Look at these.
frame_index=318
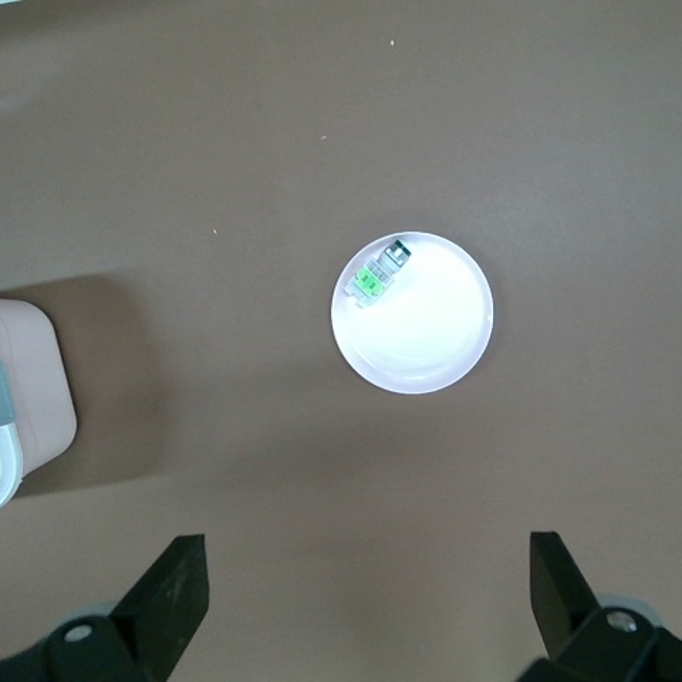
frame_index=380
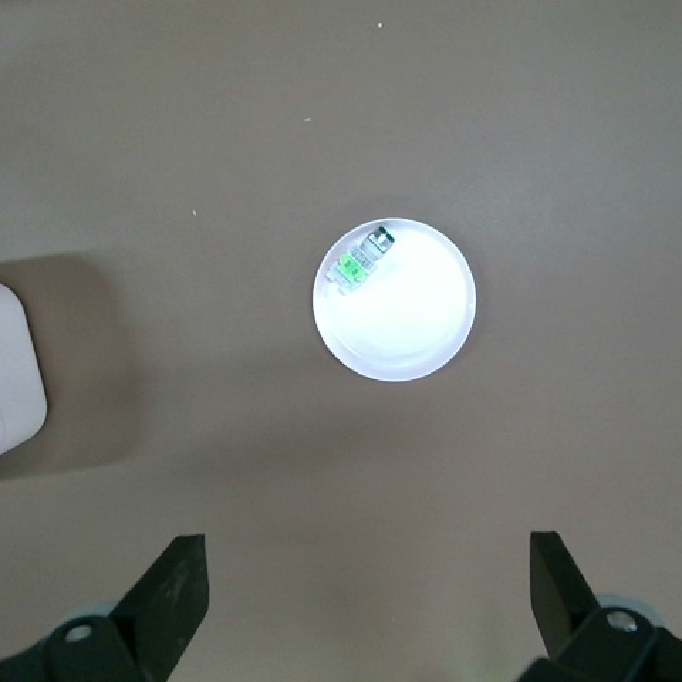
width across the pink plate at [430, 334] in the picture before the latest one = 19 centimetres
